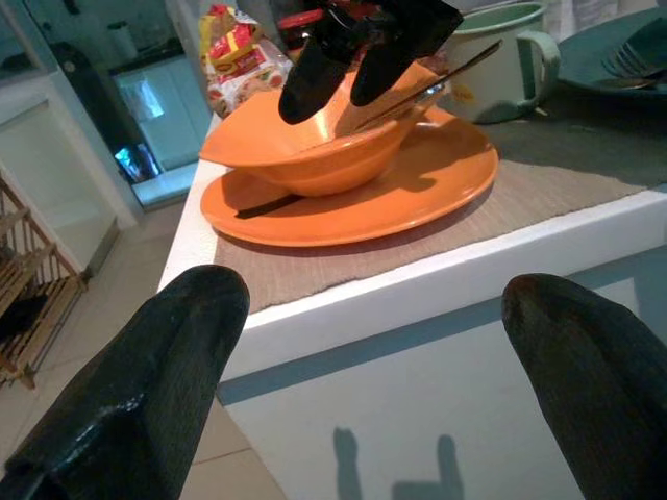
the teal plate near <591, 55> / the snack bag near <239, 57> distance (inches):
14
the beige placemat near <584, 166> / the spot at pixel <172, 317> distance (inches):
11
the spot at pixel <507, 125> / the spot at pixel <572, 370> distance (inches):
13
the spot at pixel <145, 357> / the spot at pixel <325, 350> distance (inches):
8
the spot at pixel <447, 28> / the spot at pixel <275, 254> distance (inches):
7
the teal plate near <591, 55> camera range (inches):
15
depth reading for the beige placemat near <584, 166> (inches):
11
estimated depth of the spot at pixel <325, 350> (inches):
10
